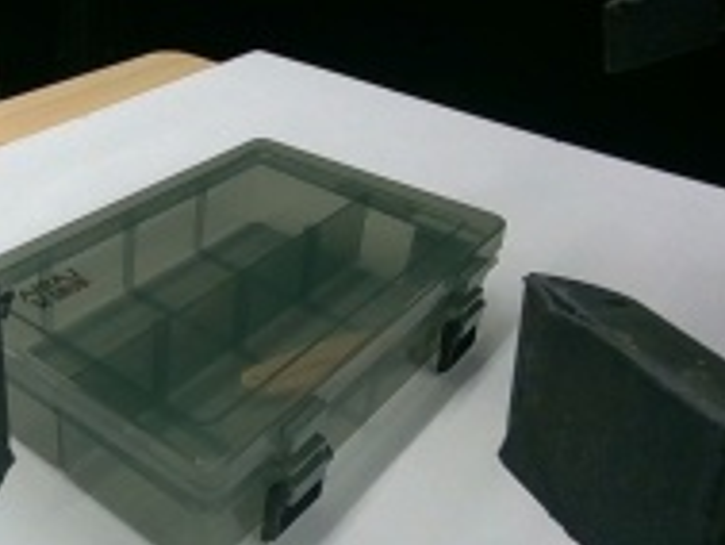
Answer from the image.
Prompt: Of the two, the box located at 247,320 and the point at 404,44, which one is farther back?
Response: point at 404,44

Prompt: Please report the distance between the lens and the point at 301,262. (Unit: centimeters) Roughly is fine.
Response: 35

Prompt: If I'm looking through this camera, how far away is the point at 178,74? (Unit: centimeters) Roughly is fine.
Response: 66

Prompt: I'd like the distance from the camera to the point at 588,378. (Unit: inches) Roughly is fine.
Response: 3

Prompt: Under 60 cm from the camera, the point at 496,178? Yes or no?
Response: Yes.

